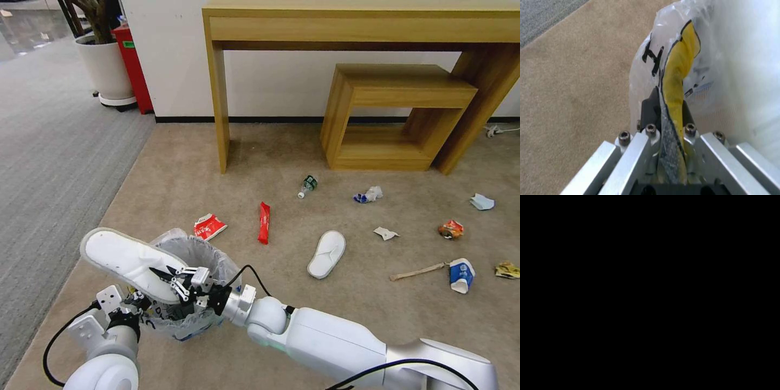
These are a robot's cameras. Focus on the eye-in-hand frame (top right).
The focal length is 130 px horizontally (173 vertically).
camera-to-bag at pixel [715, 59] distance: 0.152 metres
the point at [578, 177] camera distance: 0.065 metres
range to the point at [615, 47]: 0.529 metres
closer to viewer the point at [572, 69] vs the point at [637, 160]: the point at [637, 160]
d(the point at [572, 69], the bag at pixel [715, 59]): 0.449 metres
